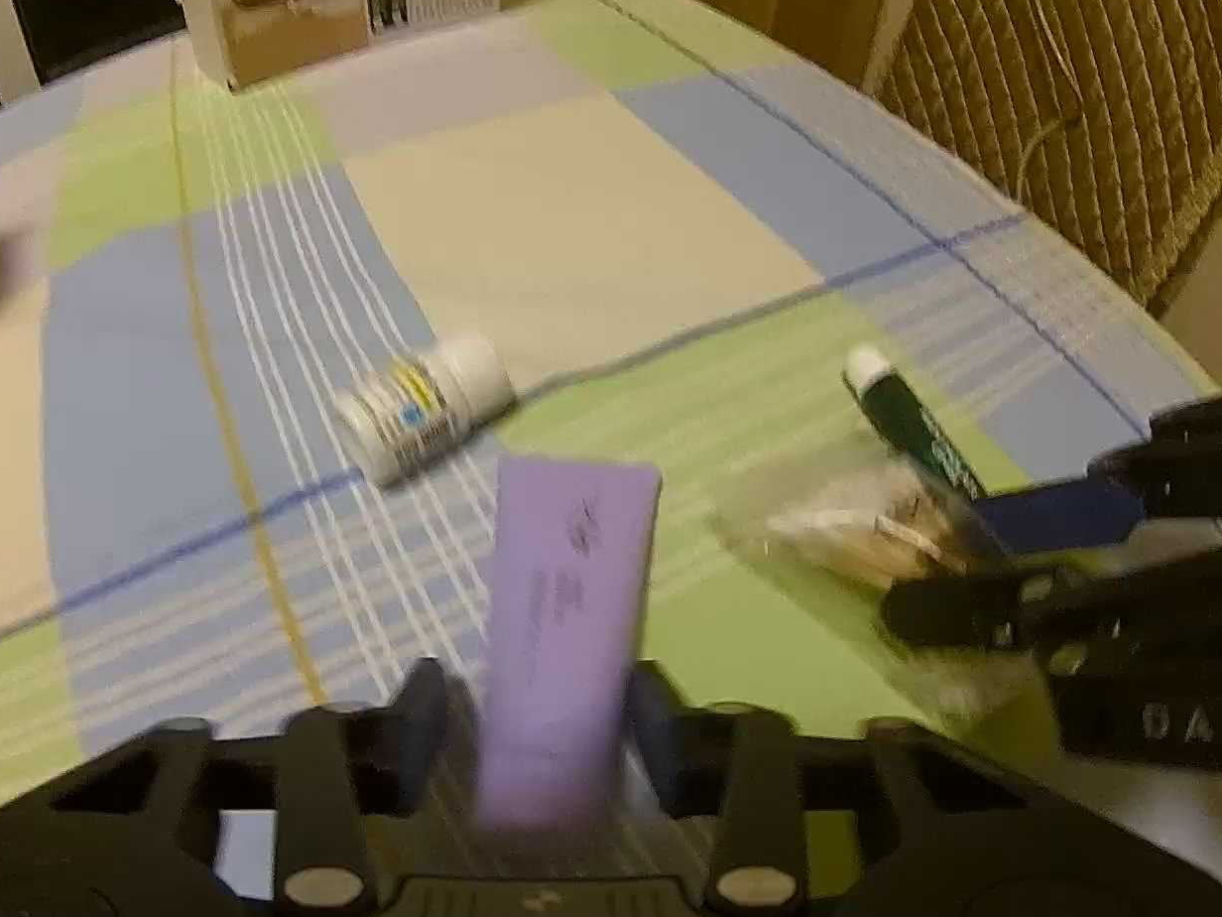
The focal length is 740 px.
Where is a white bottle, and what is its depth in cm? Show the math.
Position in the image: (411, 411)
Opposite edges: (395, 358), (451, 449)
Size in pixels = √((451 - 395)² + (449 - 358)²) = 107 px
Actual size ≈ 3.0 cm
Distance = focal length · actual size / size in pixels = 740 · 3.0 / 107 = 20.7 cm
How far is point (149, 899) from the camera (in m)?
0.053
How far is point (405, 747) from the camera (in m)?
0.097
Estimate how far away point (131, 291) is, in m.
0.259
